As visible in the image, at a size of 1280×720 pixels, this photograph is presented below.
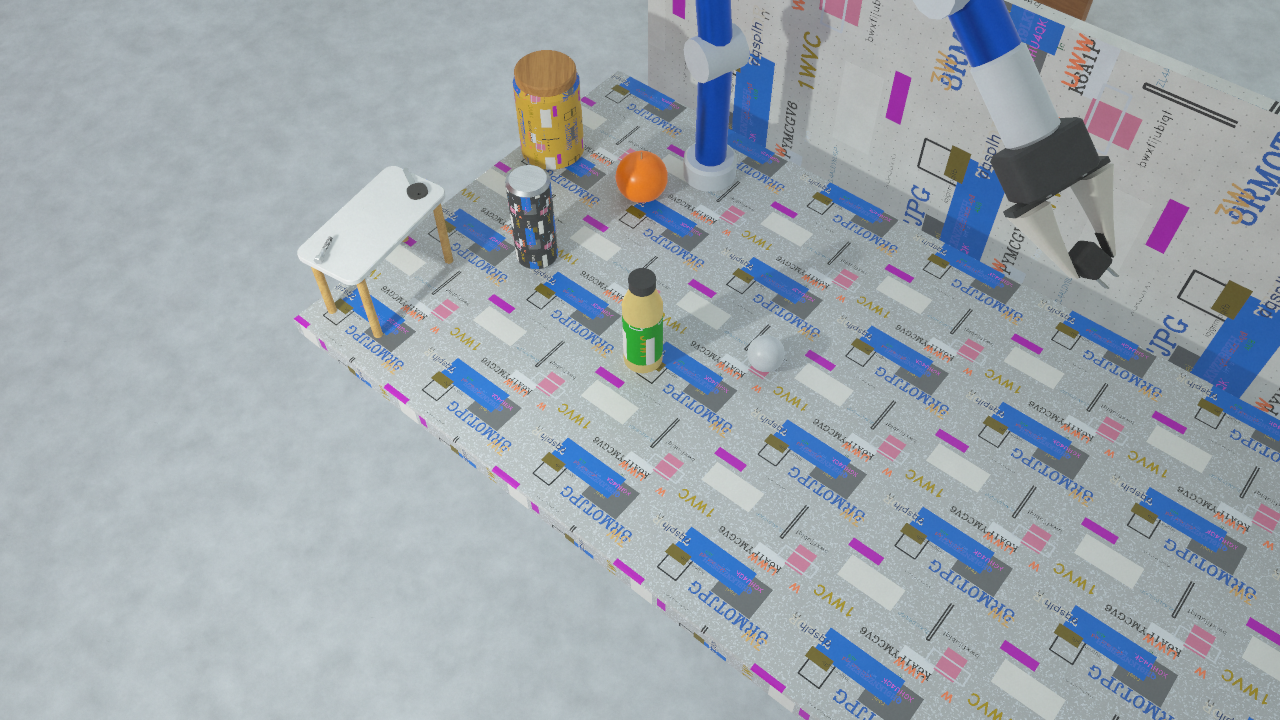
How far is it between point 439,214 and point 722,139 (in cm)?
37.3

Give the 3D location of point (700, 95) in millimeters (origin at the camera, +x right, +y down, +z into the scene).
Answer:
(75, -327, 1319)

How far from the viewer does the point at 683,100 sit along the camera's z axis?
5.423ft

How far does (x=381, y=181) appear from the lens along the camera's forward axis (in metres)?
1.28

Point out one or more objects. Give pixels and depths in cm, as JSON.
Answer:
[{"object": "can", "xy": [532, 216], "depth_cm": 126.2}, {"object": "ball", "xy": [766, 353], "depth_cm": 121.2}]

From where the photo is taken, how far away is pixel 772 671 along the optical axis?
1030 mm

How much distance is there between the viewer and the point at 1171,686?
1017mm

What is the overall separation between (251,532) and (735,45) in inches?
49.62

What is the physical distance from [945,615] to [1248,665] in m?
0.29

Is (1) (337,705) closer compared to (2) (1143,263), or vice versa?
(2) (1143,263)

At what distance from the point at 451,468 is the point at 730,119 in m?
0.85

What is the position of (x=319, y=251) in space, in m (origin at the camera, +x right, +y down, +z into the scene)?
(-0.363, -0.123, 1.210)

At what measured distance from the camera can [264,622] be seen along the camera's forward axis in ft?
6.01

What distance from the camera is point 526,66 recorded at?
53.69 inches

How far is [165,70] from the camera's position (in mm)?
2727

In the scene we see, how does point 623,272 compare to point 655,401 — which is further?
point 623,272

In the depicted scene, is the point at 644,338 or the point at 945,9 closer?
the point at 945,9

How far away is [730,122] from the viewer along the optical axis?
1.61 m
